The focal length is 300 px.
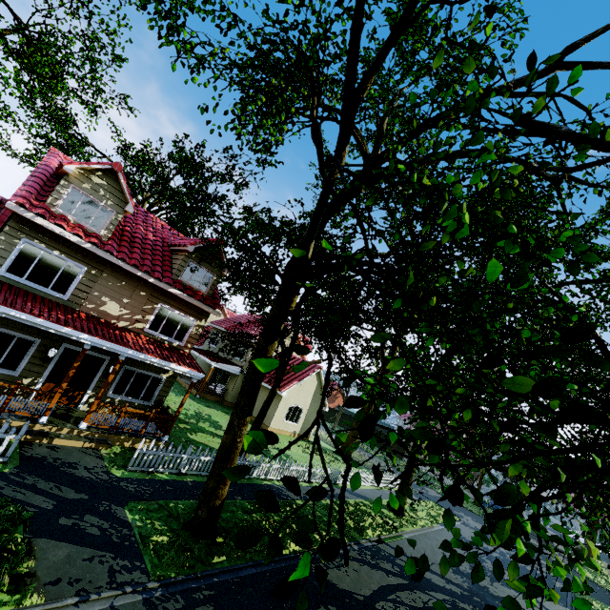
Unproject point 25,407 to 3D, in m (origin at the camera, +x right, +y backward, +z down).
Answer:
(-9.48, -10.34, 3.47)

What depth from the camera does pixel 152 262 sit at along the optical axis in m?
13.5

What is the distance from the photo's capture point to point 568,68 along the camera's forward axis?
25.7ft

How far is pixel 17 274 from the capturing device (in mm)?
10336

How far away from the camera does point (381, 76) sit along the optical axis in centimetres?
1958

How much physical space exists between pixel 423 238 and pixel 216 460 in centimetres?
913

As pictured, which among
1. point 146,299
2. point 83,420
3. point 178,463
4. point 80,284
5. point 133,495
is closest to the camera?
point 133,495

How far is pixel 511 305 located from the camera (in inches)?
253

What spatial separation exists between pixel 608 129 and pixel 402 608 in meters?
13.4

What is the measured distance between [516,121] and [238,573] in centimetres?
1124

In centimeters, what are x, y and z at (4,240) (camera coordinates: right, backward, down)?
(-981, -995, -210)

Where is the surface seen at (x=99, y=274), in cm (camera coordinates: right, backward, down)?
(-802, -1191, -117)

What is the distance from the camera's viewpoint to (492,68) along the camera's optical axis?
11.1 feet

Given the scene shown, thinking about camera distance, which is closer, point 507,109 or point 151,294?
point 507,109

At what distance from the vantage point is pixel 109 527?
7535 mm

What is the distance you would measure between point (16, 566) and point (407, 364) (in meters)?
8.26

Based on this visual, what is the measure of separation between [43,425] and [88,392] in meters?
2.48

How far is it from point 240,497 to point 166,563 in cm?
496

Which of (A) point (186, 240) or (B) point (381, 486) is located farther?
(B) point (381, 486)

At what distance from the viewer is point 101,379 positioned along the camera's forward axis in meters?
12.5

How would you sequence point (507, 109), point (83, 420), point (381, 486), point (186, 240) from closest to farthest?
1. point (507, 109)
2. point (83, 420)
3. point (186, 240)
4. point (381, 486)

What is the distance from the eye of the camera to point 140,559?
23.3 ft

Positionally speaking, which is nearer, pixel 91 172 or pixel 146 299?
pixel 91 172
